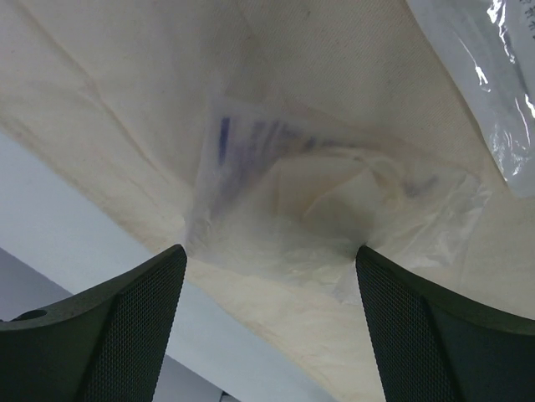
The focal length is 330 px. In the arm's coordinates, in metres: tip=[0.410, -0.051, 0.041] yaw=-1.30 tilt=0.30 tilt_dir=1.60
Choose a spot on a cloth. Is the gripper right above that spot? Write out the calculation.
Cloth: at (109, 81)
Where the gripper would land: (276, 233)
Offset right in the picture: about -0.072 m
Offset up in the picture: about 0.063 m
Picture right, in the arm's axes = (cos(yaw), sin(yaw)) = (cos(-1.30), sin(-1.30)) = (0.267, -0.964)
Picture up, in the arm's axes = (-sin(yaw), cos(yaw)) = (0.964, 0.267)
Move = offset right * picture right + offset up * picture up = -0.072 * (0.267, -0.964) + 0.063 * (0.964, 0.267) = (0.042, 0.086) m
Target = tip + move = (0.410, -0.051) + (0.042, 0.086) = (0.452, 0.035) m
Distance to move = sqrt(0.042^2 + 0.086^2) = 0.096 m
Lined up (within 0.02 m)? 0.096 >= 0.02, so no
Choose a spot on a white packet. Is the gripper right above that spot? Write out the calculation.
White packet: at (294, 193)
Where the gripper would land: (276, 233)
Offset right in the picture: about 0.007 m
Offset up in the picture: about 0.024 m
Picture right, in the arm's axes = (cos(yaw), sin(yaw)) = (cos(-1.30), sin(-1.30)) = (0.267, -0.964)
Picture up, in the arm's axes = (-sin(yaw), cos(yaw)) = (0.964, 0.267)
Move = offset right * picture right + offset up * picture up = 0.007 * (0.267, -0.964) + 0.024 * (0.964, 0.267) = (0.025, 0.000) m
Target = tip + move = (0.410, -0.051) + (0.025, 0.000) = (0.435, -0.051) m
Distance to move = sqrt(0.025^2 + 0.000^2) = 0.025 m
Lined up (within 0.02 m)? 0.025 >= 0.02, so no
